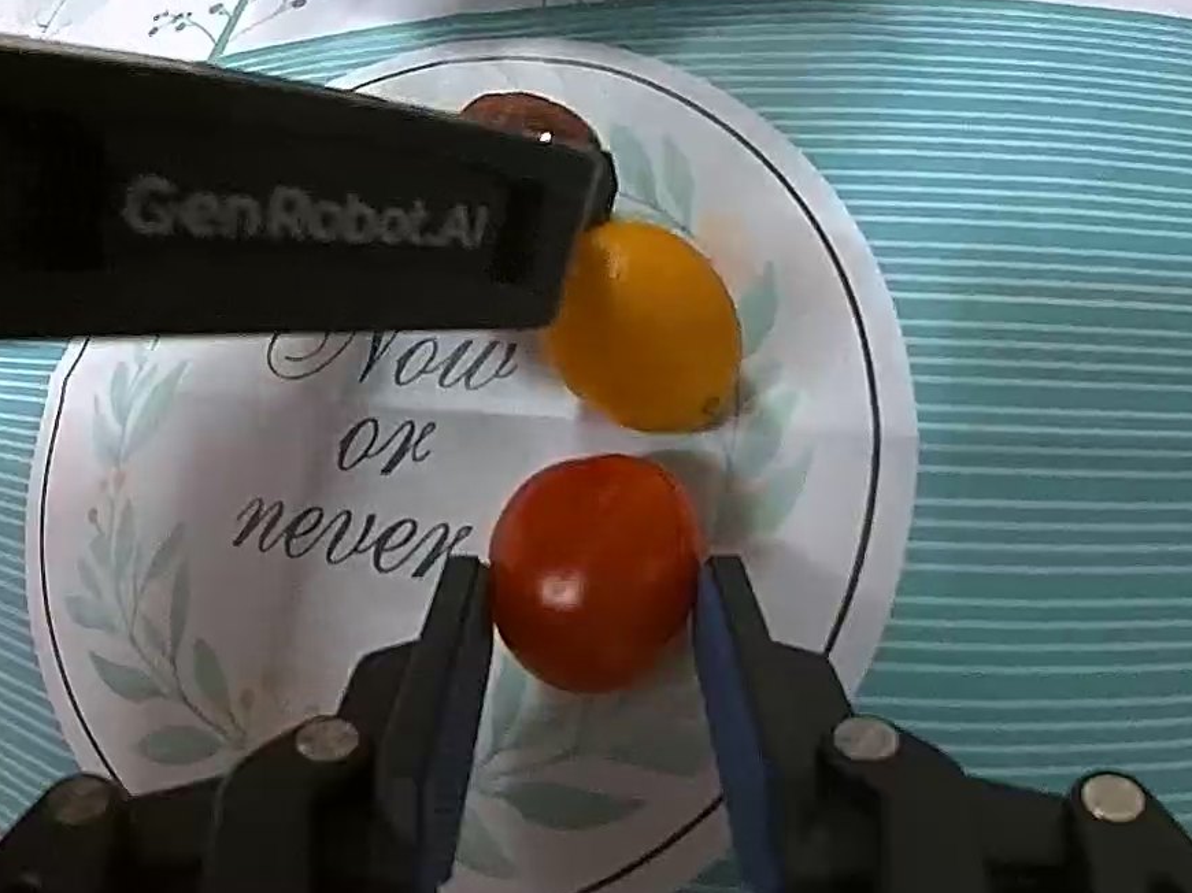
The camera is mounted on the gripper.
If each object's y is its pixel distance from the top edge of the image, which is farther from zero, the glossy red tomato located at (595, 567) or the smooth yellow-orange citrus fruit located at (650, 328)?

The glossy red tomato.

Cutting away the image from the top down, is the glossy red tomato located at (595, 567) gone before the smooth yellow-orange citrus fruit located at (650, 328)?

No.

